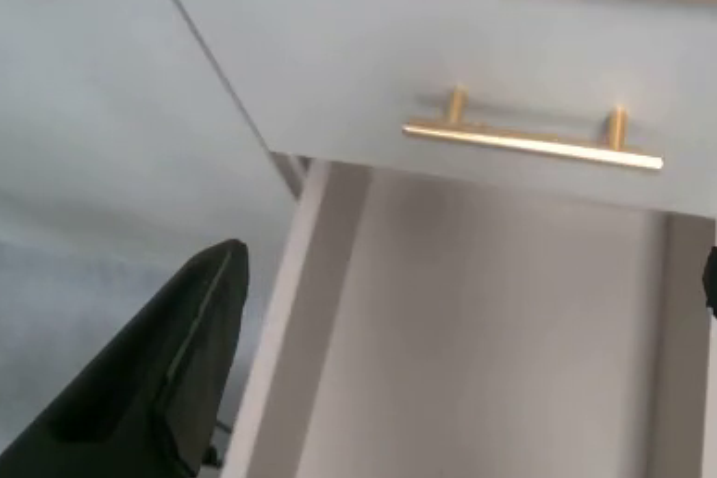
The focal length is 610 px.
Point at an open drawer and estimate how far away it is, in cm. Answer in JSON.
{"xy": [484, 371], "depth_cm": 59.5}
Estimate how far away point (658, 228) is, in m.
0.608
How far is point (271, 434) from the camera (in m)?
0.486
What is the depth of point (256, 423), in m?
0.457
